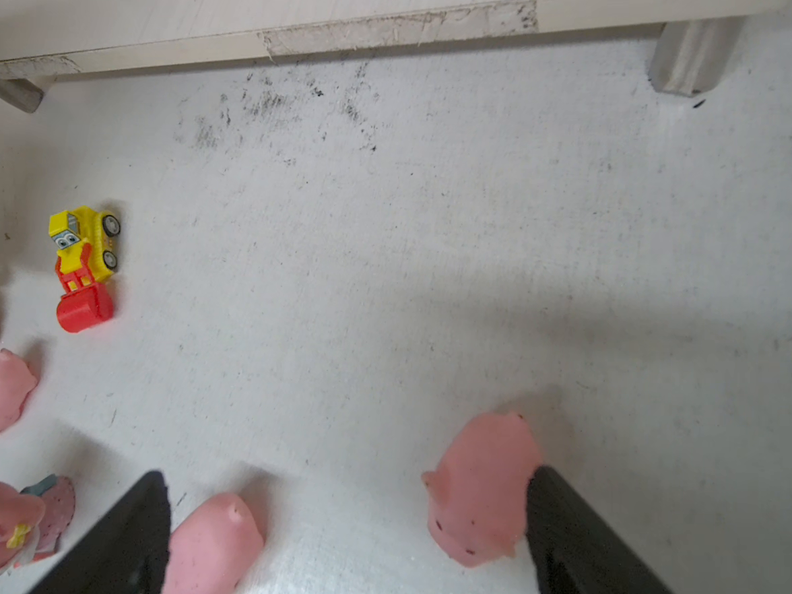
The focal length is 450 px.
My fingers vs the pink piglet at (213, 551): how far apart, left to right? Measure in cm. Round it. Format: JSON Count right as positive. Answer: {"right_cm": -5}
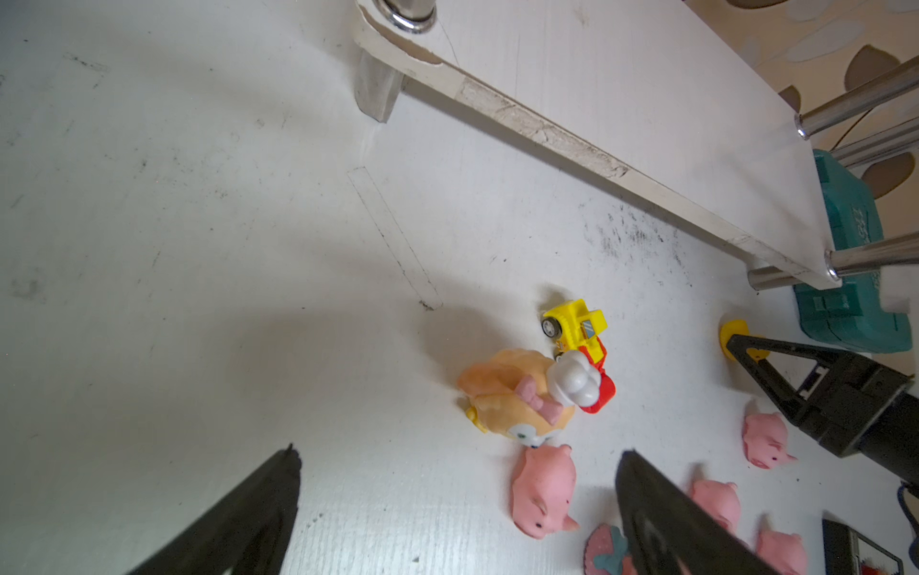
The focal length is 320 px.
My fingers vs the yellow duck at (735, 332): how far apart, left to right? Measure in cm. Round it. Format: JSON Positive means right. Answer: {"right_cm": 28}
